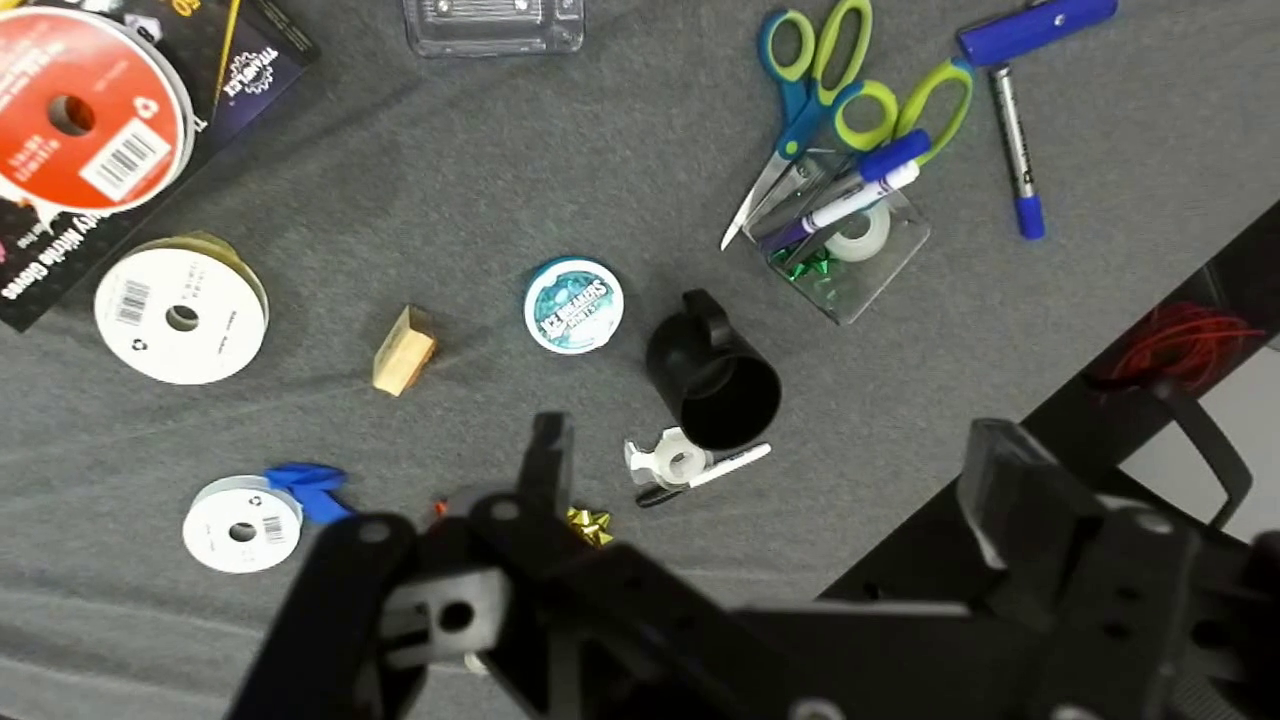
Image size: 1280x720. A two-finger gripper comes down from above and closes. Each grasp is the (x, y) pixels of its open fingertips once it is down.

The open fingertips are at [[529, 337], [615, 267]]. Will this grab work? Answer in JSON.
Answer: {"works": true}

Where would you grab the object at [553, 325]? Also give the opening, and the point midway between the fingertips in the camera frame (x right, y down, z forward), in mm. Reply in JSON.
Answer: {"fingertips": [[520, 326], [621, 275]], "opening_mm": 90, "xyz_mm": [-54, -50, 580]}

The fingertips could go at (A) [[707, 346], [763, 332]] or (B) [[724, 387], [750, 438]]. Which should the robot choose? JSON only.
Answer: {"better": "B", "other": "finger_hits_object"}

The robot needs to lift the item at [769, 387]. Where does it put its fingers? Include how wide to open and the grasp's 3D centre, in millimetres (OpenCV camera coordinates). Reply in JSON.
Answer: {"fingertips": [[651, 398], [735, 313]], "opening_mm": 90, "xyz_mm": [40, -5, 548]}

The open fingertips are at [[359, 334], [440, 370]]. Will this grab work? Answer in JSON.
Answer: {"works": true}

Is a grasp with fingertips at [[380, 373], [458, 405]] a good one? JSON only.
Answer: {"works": false, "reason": "finger_hits_object"}

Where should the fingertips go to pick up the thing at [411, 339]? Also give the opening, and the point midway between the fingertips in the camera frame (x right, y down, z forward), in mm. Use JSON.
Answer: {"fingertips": [[376, 333], [433, 359]], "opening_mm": 46, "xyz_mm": [-173, -13, 543]}

